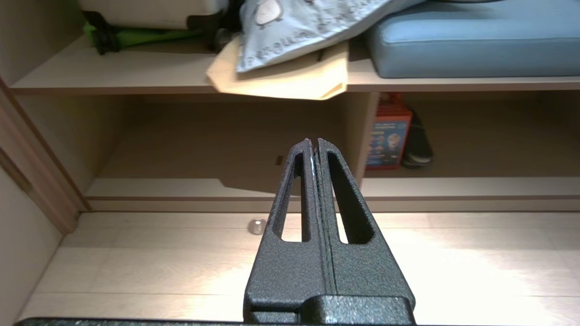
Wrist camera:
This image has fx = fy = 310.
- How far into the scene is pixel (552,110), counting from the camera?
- 1.148 m
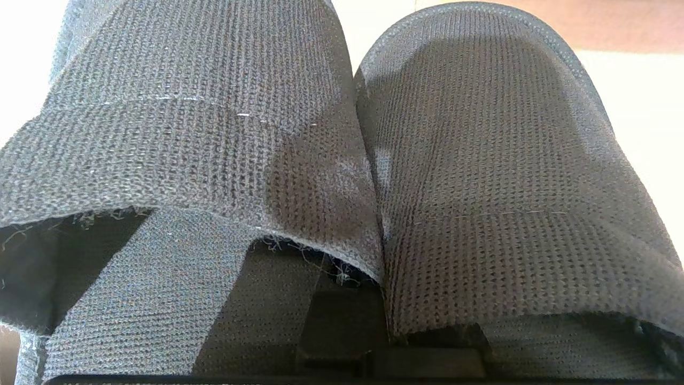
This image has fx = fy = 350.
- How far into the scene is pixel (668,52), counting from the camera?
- 0.448 m
